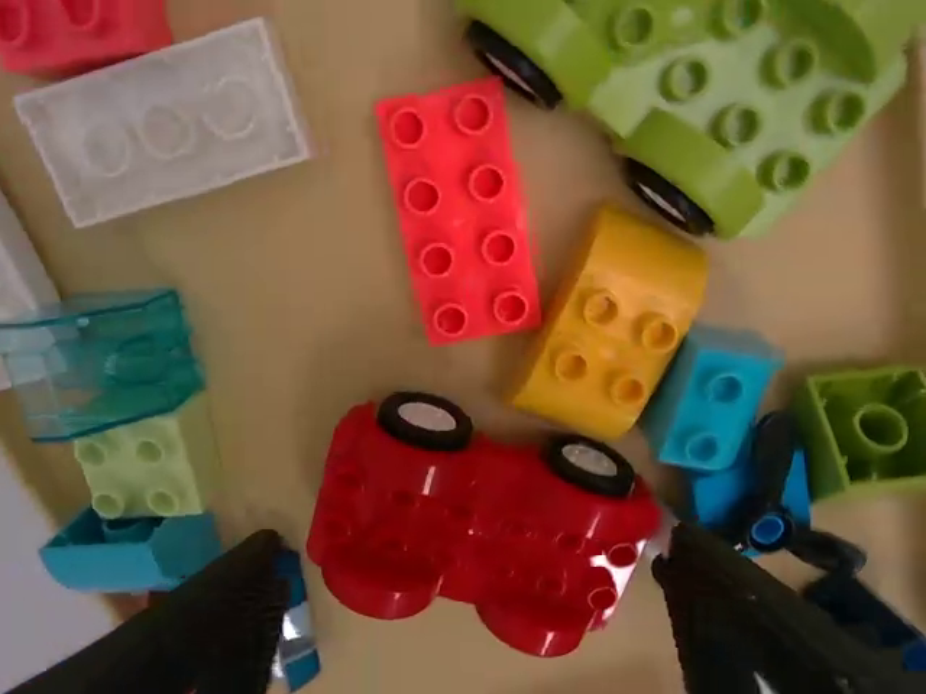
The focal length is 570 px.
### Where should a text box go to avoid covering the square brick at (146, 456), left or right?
Right.

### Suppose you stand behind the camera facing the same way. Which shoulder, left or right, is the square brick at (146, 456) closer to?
Left.

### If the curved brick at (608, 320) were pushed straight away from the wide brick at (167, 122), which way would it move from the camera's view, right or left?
Right.

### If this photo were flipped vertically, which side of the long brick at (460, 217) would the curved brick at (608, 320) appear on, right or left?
Right.

